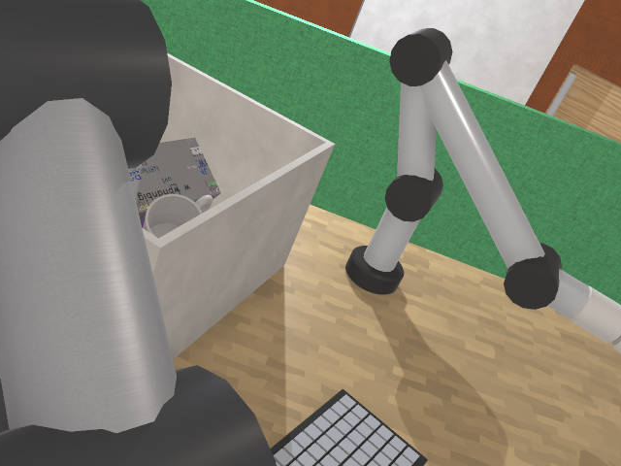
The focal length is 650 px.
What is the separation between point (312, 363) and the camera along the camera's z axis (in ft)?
2.835

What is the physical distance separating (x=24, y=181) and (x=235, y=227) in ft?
1.417

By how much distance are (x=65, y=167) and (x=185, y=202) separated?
1.626 feet

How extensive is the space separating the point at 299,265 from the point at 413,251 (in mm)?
268

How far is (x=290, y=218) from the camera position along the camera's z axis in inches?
36.03

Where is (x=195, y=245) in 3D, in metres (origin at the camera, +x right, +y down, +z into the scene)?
(-0.116, 0.012, 0.651)

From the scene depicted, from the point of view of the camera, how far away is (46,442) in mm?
266

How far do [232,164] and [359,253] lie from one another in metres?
0.254

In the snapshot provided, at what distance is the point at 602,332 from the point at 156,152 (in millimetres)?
663

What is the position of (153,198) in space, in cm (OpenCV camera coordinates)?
(-20.7, -4.6, 85.5)

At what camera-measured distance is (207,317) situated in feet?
2.665

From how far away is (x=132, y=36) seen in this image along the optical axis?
1.139 ft

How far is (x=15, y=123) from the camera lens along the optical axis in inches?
12.10

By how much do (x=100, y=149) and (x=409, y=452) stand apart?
58.2 cm

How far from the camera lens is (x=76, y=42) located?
0.323m

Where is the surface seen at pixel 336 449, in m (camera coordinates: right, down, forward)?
(0.029, 0.243, 0.735)

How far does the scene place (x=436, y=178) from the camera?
3.268 ft

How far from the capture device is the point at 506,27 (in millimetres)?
2027
